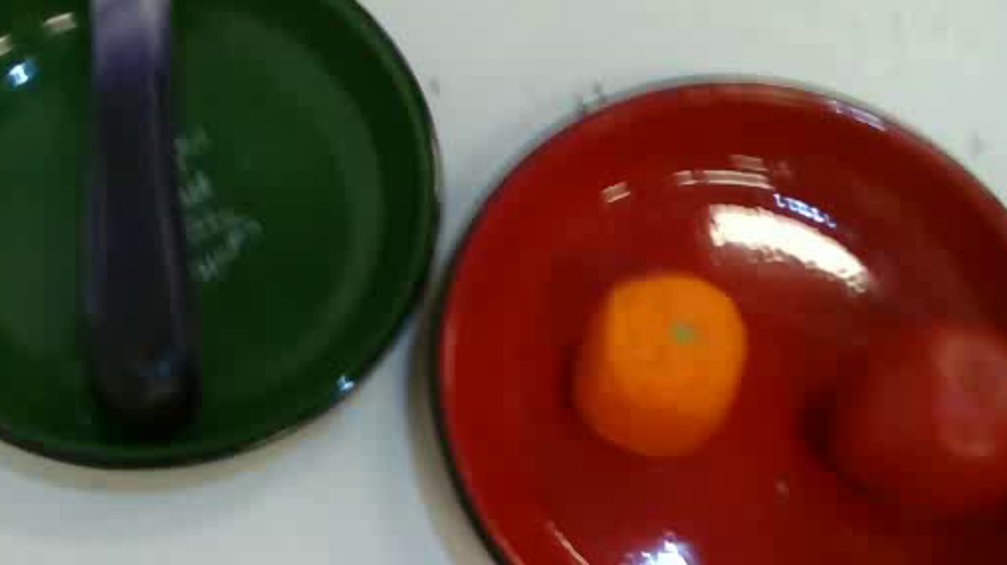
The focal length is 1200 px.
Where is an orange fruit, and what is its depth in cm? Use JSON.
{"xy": [663, 361], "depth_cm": 42.0}
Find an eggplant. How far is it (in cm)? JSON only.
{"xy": [141, 209], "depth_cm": 43.6}
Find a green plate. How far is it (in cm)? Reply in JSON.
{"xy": [326, 270], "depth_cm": 47.1}
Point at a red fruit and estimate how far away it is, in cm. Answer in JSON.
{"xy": [946, 415], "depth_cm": 41.9}
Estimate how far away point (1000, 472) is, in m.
0.421
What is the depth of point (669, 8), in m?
0.520
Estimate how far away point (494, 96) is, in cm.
50.4
